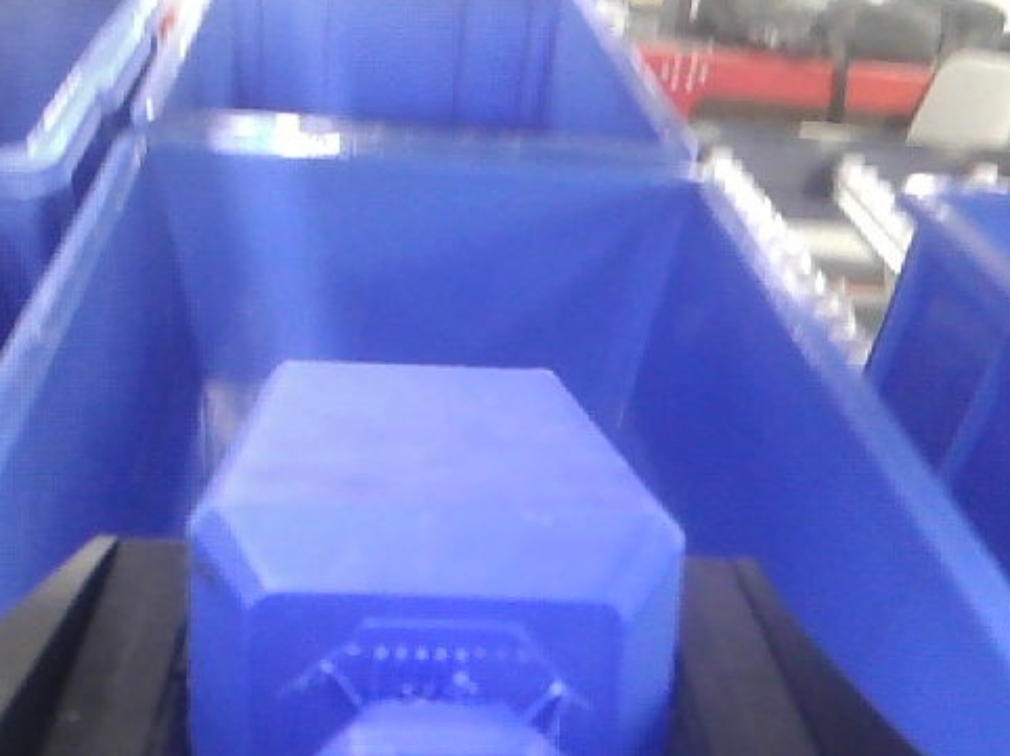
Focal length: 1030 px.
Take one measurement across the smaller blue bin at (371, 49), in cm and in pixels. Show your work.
Real span ~ 32.6 cm
Endpoints: (174, 37), (636, 67)
Span in pixels = sqrt((636 - 174)**2 + (67 - 37)**2) = 463 px
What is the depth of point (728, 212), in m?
0.568
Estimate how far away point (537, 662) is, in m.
0.081
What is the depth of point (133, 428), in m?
0.533
